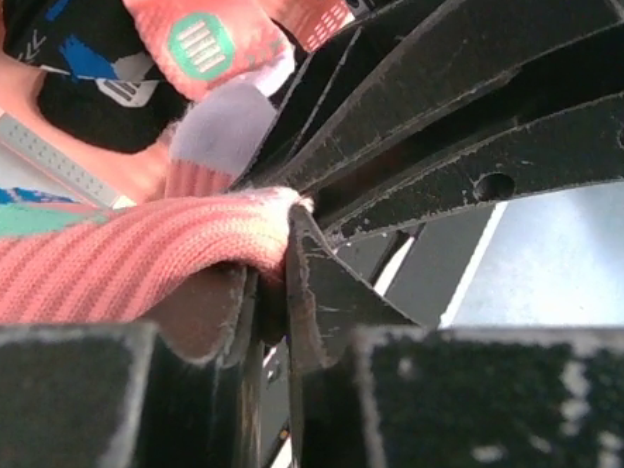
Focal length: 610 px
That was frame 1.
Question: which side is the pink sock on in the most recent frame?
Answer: left

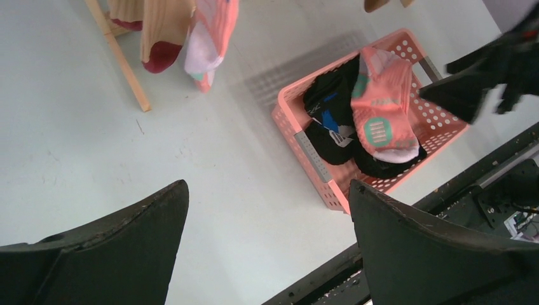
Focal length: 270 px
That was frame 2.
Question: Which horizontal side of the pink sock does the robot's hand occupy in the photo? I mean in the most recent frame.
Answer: left

